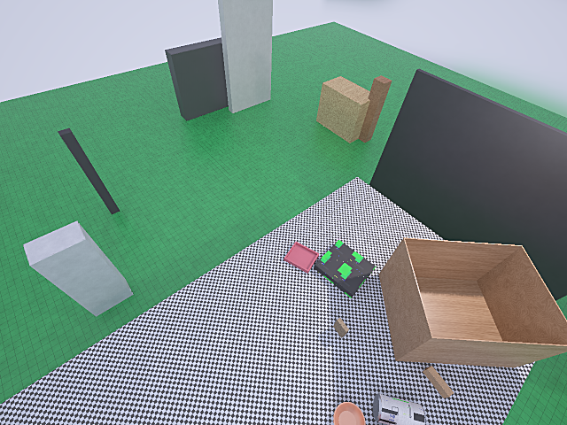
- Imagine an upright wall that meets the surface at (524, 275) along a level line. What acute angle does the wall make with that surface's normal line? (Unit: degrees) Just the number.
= 90
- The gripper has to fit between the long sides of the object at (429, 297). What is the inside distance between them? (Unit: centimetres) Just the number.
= 29.5
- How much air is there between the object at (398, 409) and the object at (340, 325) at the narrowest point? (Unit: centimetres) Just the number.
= 17.3
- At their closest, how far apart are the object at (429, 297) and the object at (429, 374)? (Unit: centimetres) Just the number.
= 1.5
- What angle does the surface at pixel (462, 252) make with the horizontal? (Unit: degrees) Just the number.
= 90
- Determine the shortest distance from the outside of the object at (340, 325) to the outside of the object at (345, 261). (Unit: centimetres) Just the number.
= 11.1
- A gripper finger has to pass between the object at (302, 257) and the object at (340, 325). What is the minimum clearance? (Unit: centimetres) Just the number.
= 20.3
